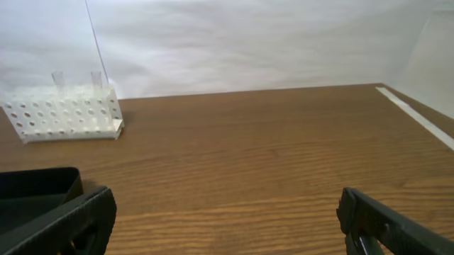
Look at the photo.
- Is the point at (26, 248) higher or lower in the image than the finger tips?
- lower
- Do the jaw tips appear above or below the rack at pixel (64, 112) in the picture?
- below
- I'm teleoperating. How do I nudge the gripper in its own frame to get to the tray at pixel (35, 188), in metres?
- left by 0.268 m, then down by 0.150 m, then forward by 0.166 m
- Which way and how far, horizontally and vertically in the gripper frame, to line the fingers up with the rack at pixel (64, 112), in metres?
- left by 0.301 m, then down by 0.099 m
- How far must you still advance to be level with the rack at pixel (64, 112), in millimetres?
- 306 mm
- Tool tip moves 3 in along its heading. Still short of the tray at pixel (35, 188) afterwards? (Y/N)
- Y
